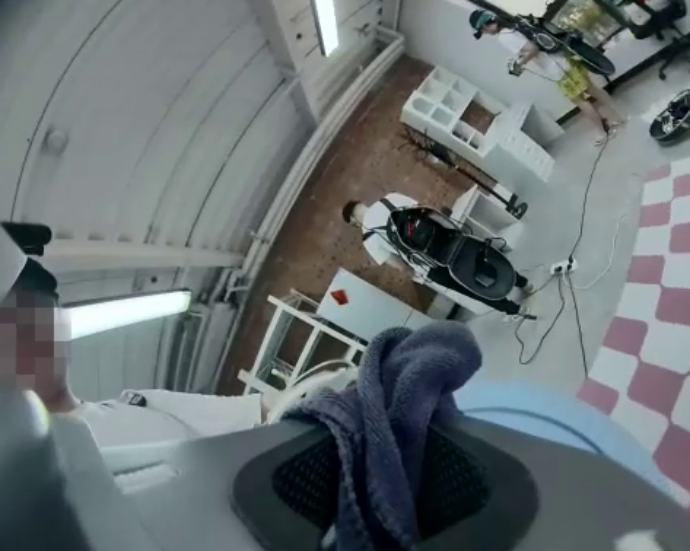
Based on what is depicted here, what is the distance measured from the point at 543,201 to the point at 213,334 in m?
4.29

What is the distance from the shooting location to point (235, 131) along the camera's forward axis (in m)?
1.89

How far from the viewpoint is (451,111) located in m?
2.32

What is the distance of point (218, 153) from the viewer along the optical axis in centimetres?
187.3

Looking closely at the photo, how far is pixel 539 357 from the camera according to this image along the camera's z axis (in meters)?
1.05

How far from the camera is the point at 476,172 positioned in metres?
2.55

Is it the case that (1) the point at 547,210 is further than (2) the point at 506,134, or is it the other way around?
(2) the point at 506,134

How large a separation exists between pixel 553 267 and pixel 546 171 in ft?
4.92

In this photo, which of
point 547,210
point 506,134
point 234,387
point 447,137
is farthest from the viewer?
point 234,387

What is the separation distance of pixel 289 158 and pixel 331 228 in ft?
3.74

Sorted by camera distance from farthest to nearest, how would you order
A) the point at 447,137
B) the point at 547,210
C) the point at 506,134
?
the point at 447,137
the point at 506,134
the point at 547,210

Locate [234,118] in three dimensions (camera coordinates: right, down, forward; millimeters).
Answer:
(-1043, -1424, 1771)

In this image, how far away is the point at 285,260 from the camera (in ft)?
9.84

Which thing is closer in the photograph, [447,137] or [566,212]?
[566,212]

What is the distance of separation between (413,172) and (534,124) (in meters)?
1.82

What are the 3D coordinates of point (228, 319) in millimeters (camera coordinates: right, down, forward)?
(-1642, 584, 2958)

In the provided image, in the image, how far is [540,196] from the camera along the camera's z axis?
6.101ft

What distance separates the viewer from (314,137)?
248.4 cm

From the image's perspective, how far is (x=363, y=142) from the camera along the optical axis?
9.274 feet

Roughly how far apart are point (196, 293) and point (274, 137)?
2031 mm

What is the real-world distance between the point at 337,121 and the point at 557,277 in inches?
115.83

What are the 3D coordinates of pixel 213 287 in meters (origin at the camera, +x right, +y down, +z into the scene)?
(-1.707, 0.130, 2.750)

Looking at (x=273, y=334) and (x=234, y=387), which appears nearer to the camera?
(x=273, y=334)
